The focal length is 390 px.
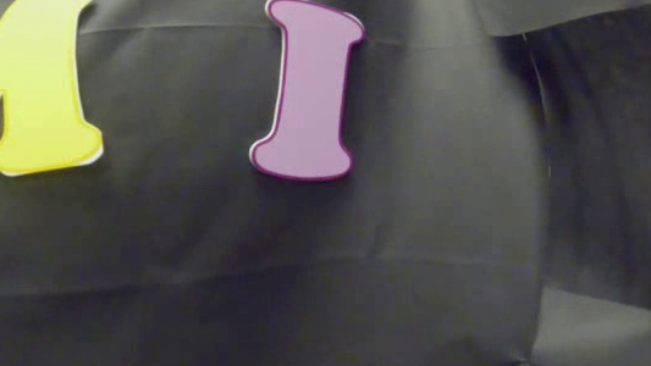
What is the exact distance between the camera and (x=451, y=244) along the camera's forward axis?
20.86 inches

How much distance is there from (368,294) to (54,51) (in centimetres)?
58.3

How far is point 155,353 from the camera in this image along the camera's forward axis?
460 mm

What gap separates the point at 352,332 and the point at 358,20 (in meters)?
0.533

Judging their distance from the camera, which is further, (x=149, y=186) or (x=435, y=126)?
(x=435, y=126)

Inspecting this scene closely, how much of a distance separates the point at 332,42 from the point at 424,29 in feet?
0.498

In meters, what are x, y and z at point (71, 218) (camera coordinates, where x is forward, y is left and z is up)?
(0.421, 0.316, -0.042)

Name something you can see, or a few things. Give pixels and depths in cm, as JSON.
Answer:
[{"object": "black cloth wall", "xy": [175, 304], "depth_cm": 47.2}]

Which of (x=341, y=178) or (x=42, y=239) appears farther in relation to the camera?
(x=341, y=178)

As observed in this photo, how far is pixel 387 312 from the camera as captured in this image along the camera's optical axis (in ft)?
1.814

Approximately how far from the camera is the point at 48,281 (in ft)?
1.338

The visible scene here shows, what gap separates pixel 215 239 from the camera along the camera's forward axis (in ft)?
1.611

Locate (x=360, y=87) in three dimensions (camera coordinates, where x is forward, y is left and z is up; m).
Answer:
(0.555, -0.058, 0.159)

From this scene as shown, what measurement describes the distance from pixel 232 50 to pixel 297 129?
149mm

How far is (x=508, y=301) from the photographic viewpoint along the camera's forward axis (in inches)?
19.04

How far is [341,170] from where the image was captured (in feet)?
1.819

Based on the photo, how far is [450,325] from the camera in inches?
20.30
